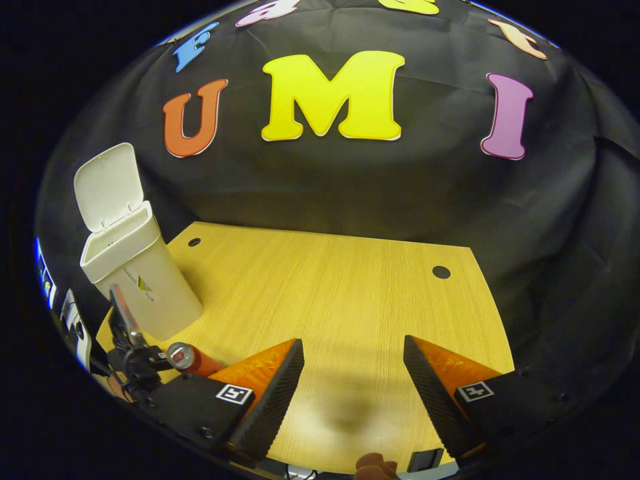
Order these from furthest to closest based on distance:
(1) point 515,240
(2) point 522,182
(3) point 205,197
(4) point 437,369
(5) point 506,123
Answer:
(3) point 205,197, (1) point 515,240, (2) point 522,182, (5) point 506,123, (4) point 437,369

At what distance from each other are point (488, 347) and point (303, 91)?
2.645 ft

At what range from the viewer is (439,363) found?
3.53 inches

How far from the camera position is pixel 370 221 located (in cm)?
61.3

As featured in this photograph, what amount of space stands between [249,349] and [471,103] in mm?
816

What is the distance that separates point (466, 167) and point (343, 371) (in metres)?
0.602

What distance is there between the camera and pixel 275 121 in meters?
0.478

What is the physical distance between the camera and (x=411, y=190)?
0.514 m

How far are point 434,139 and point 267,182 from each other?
473mm

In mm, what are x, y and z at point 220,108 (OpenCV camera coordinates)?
(-326, -449, 478)

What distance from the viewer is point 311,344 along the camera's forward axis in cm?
37.4

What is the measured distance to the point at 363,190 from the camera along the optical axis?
1.806 ft

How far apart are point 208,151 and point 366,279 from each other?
0.659 m

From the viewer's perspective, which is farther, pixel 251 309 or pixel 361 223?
pixel 361 223

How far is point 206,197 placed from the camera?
68.7 cm

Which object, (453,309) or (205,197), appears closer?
(453,309)

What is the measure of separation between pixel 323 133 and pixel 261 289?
0.466 metres

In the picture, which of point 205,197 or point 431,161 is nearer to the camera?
point 431,161

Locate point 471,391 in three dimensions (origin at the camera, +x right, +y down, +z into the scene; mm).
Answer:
(61, 74, 51)

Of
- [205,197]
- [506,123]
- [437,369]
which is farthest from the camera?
[205,197]

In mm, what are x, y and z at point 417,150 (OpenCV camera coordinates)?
(226, -253, 439)

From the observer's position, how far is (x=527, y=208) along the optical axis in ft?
1.367

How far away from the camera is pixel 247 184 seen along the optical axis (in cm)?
61.8
